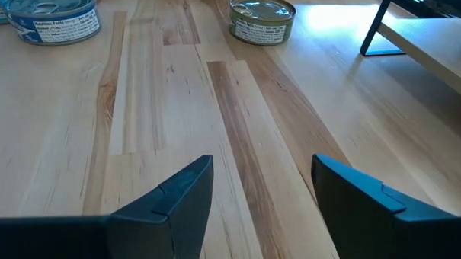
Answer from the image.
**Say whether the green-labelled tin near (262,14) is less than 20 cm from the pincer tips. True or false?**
false

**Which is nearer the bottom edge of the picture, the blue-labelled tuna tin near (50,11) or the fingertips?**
the fingertips

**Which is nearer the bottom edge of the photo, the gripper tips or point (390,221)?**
point (390,221)

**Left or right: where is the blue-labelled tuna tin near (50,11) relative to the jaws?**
left

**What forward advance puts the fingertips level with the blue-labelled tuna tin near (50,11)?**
17.2 cm

